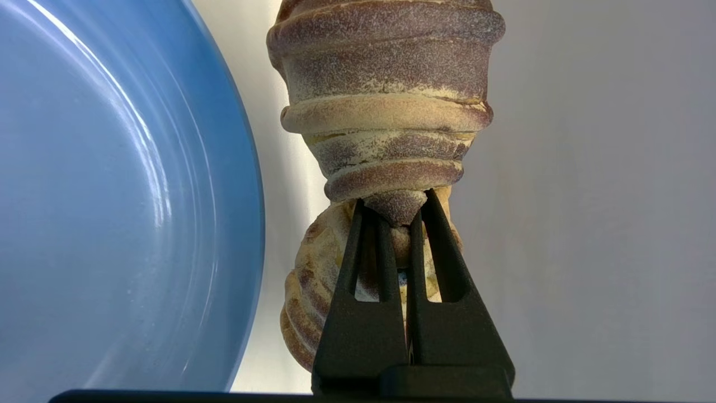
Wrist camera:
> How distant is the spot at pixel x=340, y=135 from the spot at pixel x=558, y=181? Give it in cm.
About 38.9 cm, straight-line.
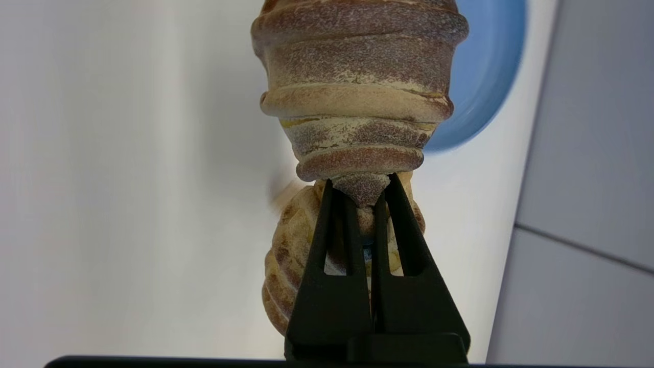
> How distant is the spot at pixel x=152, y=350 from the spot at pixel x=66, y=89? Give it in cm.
About 19.9 cm, straight-line.
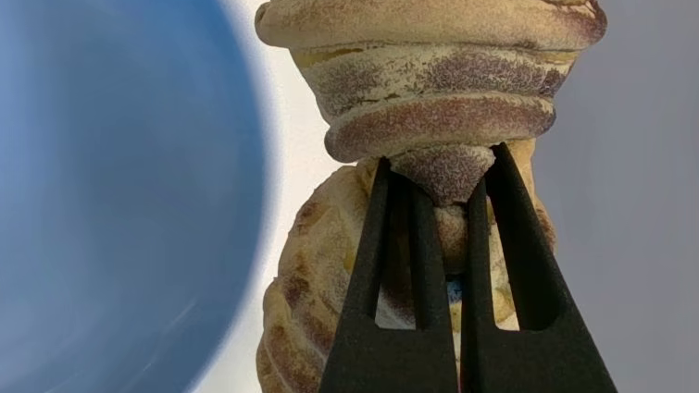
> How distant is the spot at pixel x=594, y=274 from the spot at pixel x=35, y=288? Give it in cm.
About 41.7 cm, straight-line.
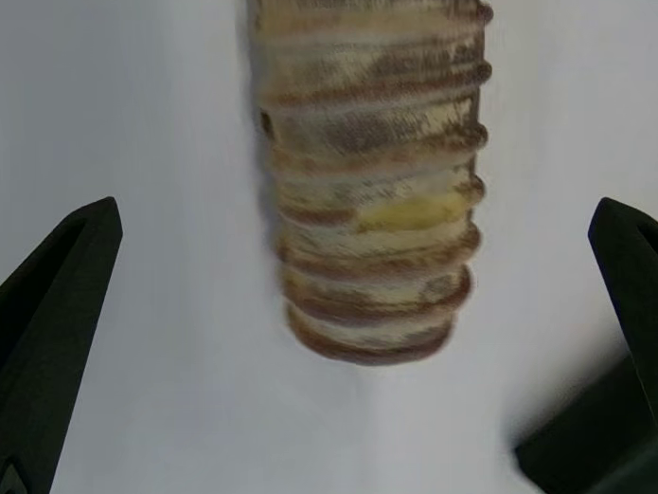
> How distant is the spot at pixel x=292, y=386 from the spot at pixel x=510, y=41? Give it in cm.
About 17.1 cm, straight-line.
